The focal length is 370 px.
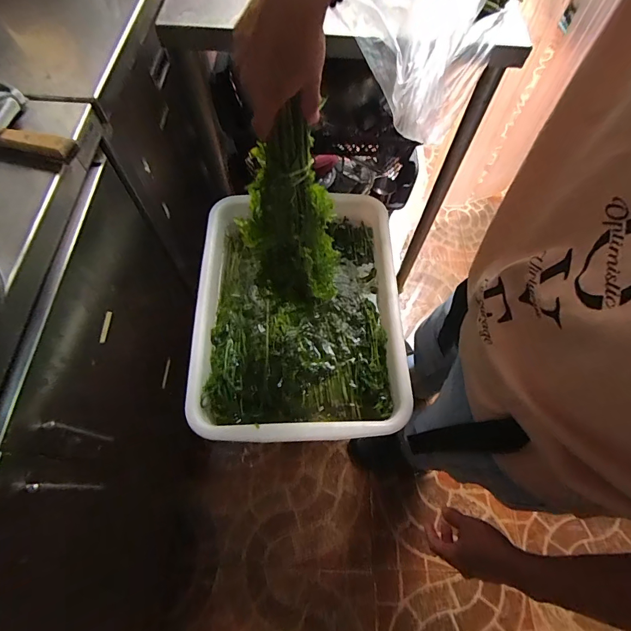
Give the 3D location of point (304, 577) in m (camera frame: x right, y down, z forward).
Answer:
(-0.029, 0.676, 0.957)

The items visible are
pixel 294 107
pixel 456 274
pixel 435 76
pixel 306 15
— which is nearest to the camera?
pixel 306 15

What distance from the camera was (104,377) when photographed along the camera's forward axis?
2.281 ft

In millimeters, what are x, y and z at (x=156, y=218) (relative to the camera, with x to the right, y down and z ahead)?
(-393, -238, 913)

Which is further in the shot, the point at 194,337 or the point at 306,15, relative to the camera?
the point at 194,337

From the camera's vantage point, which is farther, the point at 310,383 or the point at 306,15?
the point at 310,383

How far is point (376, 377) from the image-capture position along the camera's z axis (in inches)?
25.80

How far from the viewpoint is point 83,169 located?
18.66 inches

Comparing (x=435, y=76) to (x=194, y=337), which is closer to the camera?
(x=435, y=76)

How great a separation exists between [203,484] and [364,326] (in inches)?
25.14

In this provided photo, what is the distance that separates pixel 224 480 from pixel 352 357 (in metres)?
0.576

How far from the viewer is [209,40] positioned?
610 millimetres

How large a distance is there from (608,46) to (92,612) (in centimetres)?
121.8

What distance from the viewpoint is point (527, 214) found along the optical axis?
0.905ft

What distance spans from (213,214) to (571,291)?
0.652 m

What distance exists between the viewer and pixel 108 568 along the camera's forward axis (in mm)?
860

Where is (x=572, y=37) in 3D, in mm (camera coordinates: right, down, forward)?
(657, -711, 947)

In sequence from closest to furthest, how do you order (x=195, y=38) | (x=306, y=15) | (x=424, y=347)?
(x=306, y=15) < (x=195, y=38) < (x=424, y=347)

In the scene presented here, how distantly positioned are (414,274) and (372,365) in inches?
33.45

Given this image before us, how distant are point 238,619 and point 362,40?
125.4cm

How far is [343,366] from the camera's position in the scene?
66.6 centimetres

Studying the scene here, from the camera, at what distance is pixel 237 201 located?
755mm

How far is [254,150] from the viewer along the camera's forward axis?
0.400 metres
